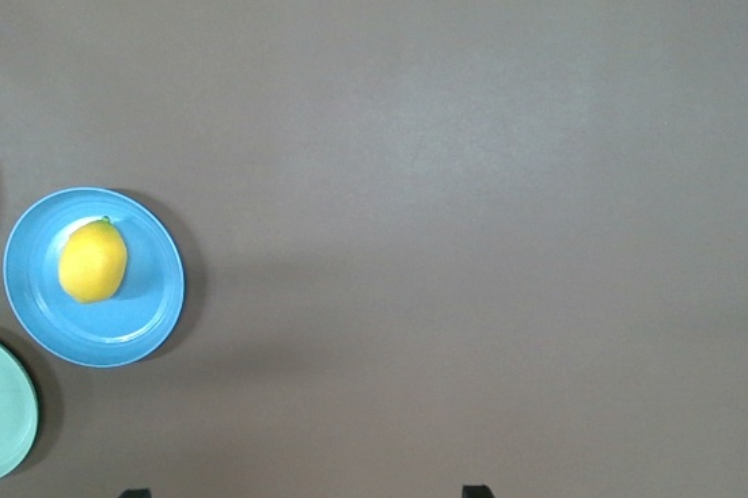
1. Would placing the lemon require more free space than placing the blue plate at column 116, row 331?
no
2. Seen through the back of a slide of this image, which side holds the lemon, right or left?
right
